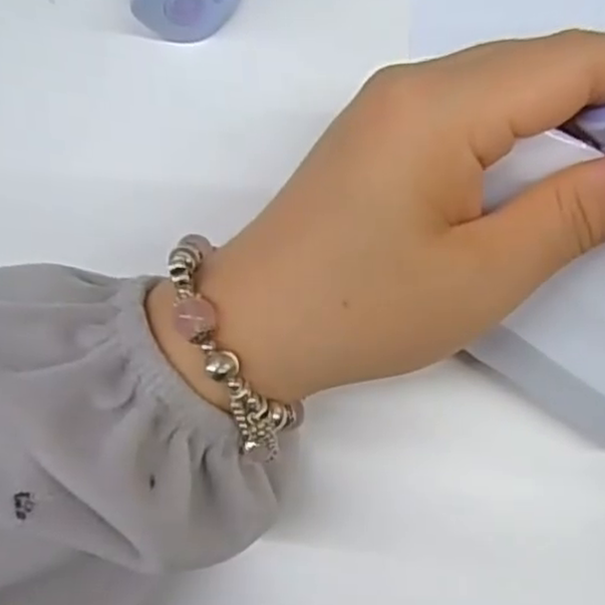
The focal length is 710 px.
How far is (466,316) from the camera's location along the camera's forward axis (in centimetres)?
16.1

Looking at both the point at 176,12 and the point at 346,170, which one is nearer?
the point at 346,170

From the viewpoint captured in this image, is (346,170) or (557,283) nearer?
(346,170)

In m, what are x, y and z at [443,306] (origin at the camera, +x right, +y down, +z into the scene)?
(0.032, 0.001, 0.159)

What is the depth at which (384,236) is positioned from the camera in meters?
0.155

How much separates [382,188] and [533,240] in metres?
0.038

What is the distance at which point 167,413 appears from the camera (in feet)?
0.555

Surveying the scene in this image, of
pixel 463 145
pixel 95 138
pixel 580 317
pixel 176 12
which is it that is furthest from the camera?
pixel 95 138

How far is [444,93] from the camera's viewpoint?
15.3cm

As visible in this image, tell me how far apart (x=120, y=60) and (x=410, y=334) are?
202 millimetres

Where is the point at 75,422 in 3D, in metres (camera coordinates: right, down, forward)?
(-0.051, 0.027, 0.160)

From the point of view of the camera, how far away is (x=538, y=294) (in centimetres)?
18.7

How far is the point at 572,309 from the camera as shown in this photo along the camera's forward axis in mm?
185

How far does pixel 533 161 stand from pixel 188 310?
9.3 cm

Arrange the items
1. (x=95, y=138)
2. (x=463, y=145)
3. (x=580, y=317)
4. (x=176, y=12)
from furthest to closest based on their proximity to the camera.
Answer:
(x=95, y=138) > (x=176, y=12) > (x=580, y=317) > (x=463, y=145)

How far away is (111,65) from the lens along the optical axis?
11.78 inches

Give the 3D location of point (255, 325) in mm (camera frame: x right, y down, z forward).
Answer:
(-11, 5, 169)

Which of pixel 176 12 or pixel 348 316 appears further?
pixel 176 12

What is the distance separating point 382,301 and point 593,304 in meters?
0.065

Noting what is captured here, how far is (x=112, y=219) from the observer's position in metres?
0.305

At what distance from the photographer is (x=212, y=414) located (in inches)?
6.85

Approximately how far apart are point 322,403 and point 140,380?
7.1 cm

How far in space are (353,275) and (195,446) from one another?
58 mm
